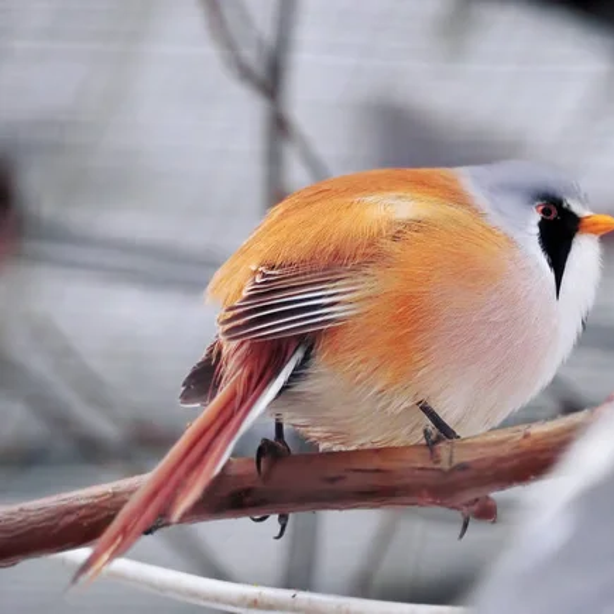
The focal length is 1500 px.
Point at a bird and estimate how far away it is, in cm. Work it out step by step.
Position in the image: (381, 321)
Endpoints: (72, 583), (585, 206)
Apparent size = sqrt((585 - 72)^2 + (583 - 206)^2) = 637 px
Actual size: about 12.2 cm
Depth = focal length * actual size / apparent size = 1500 * 12.2 / 637 = 28.7 cm
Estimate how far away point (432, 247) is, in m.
0.29
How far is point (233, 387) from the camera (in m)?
0.27
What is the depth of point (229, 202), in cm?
38.3
